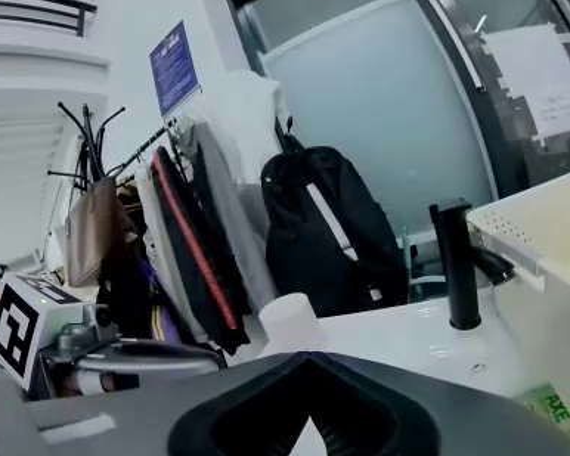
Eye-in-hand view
(1) what is distance between the spot at (338, 36) and the spot at (423, 189)
Answer in centimetres. No need to be exact.
Solution: 91 cm.
(2) If you stretched a string from the spot at (102, 236) straight to the spot at (344, 180), how long would it be? Answer in centimetres. No need to be exact.
Solution: 70 cm.
(3) Give an estimate of the distance between the spot at (436, 90) and the spot at (488, 232). Answer in centimetres. No need to be exact.
Solution: 104 cm.
(4) What's the camera's distance to the spot at (488, 232)? Answer in centimetres. No need to be exact.
Solution: 18 cm.
